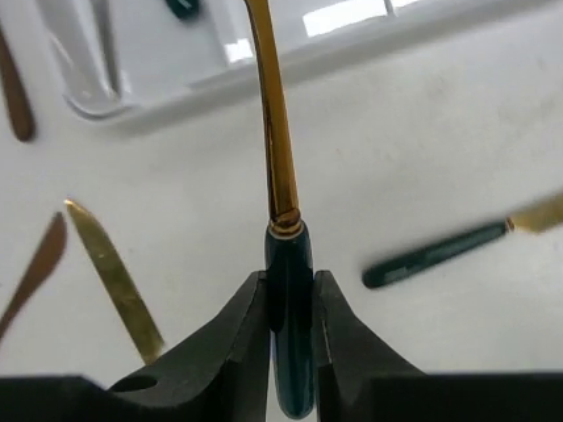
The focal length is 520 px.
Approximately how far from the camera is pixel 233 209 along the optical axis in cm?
29.7

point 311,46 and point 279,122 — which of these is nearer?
point 279,122

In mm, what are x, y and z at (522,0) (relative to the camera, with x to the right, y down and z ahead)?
(119, -104, 249)

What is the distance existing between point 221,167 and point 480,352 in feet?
0.599

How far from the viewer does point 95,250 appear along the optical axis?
316 mm

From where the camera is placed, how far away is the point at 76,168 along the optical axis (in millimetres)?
306

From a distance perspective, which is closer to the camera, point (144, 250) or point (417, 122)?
point (417, 122)

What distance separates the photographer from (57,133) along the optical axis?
303 millimetres

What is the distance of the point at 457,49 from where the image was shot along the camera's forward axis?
260 mm

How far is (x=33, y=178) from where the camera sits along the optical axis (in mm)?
312

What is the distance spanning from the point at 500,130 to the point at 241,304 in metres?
0.204

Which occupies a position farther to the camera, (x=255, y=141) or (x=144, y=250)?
(x=144, y=250)

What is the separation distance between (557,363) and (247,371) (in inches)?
10.39

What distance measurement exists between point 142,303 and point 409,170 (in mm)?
176

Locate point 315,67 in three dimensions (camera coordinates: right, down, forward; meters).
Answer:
(0.018, -0.075, 0.272)

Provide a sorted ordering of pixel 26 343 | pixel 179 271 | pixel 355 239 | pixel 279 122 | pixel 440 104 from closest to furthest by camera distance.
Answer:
pixel 279 122 → pixel 440 104 → pixel 355 239 → pixel 179 271 → pixel 26 343

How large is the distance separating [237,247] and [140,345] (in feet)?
0.298

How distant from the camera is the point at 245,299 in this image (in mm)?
119

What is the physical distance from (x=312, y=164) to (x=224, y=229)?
0.207 ft

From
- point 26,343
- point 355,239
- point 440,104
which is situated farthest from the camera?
point 26,343

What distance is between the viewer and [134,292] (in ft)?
1.044

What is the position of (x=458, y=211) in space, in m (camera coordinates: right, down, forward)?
(0.096, 0.000, 0.278)

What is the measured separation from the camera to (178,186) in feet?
0.981
